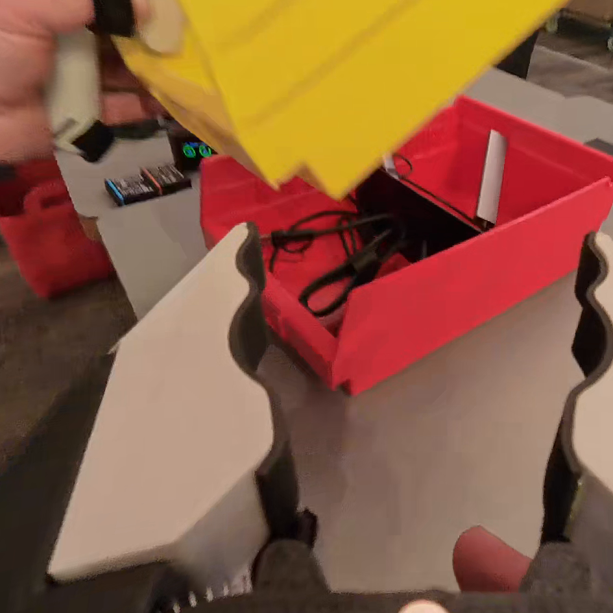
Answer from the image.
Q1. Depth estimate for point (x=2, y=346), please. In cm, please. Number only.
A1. 152.7

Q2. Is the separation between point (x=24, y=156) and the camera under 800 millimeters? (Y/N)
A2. Y.

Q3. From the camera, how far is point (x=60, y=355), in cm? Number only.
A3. 148.6

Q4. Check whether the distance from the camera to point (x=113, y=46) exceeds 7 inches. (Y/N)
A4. Y.

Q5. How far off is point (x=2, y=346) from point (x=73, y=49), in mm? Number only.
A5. 1355

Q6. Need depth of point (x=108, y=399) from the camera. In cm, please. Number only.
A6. 8.9

